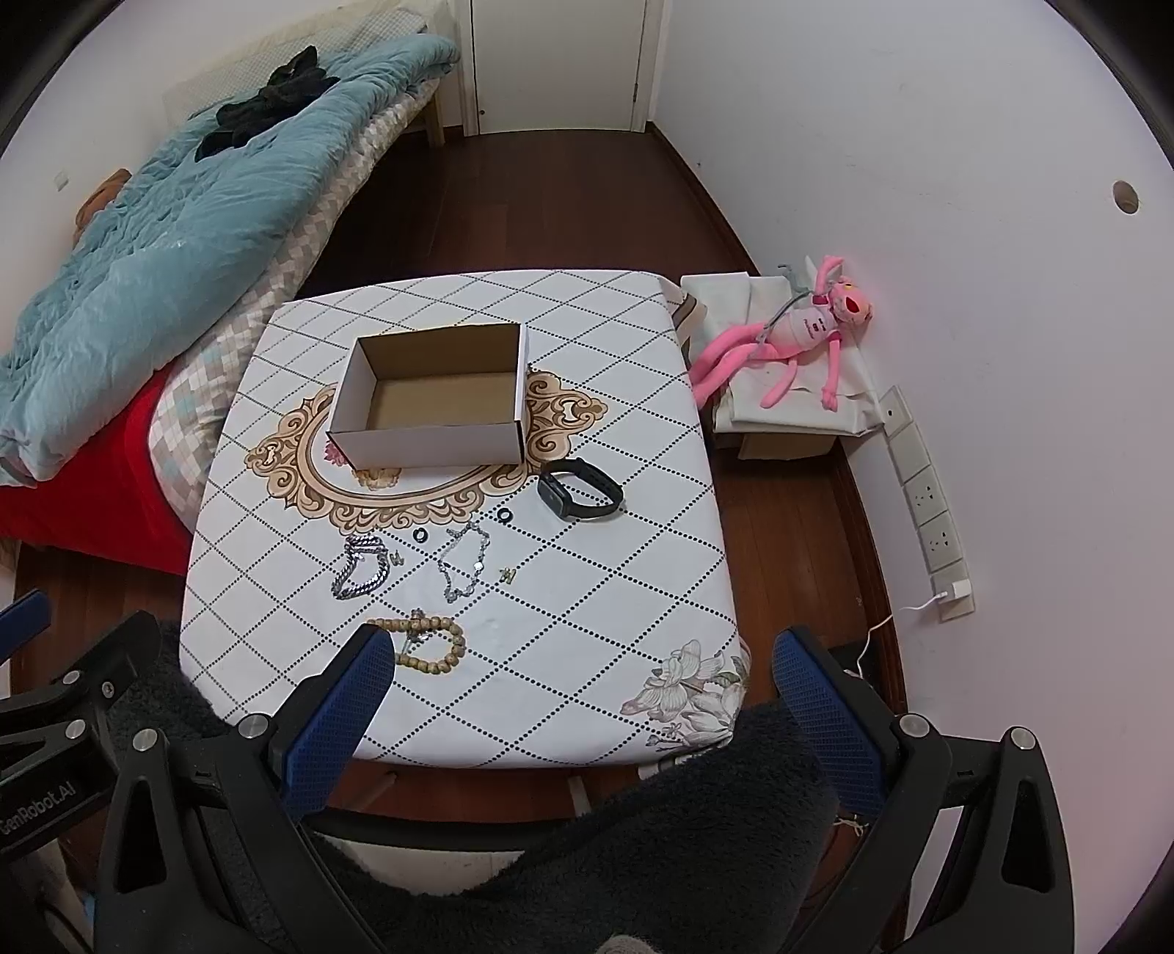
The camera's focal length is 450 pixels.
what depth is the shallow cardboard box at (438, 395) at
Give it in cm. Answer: 45.2 cm
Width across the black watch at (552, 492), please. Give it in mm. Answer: 73 mm
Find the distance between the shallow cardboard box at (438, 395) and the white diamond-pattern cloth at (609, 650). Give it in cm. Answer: 30.5 cm
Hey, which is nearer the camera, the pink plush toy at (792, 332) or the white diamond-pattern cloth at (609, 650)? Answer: the white diamond-pattern cloth
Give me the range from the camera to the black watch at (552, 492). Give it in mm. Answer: 384 mm
